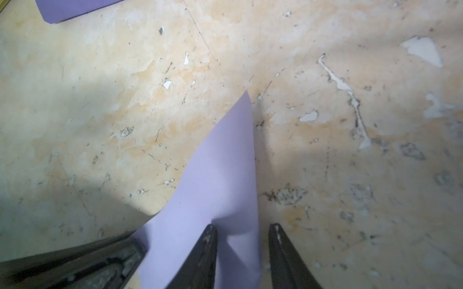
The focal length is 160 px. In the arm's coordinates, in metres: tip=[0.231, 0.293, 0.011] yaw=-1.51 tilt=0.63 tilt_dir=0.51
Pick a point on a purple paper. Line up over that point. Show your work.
Purple paper: at (57, 10)
Where the gripper would land: (239, 233)
Error right in the picture ≈ -0.198 m
Error up in the picture ≈ 0.180 m
Picture right, in the arm's axes = (cos(yaw), sin(yaw)) = (cos(-1.51), sin(-1.51)) = (0.061, -0.998)
Picture up, in the arm's axes = (-sin(yaw), cos(yaw)) = (0.998, 0.061)
Move = error right · picture right + error up · picture up = -0.198 · (0.061, -0.998) + 0.180 · (0.998, 0.061) = (0.168, 0.209) m
New position = tip + move = (0.231, 0.293) + (0.168, 0.209) = (0.399, 0.502) m
Distance to move = √(0.168² + 0.209²) = 0.268 m
Lined up before the move (within 0.02 m)? 0.268 ≥ 0.02, so no
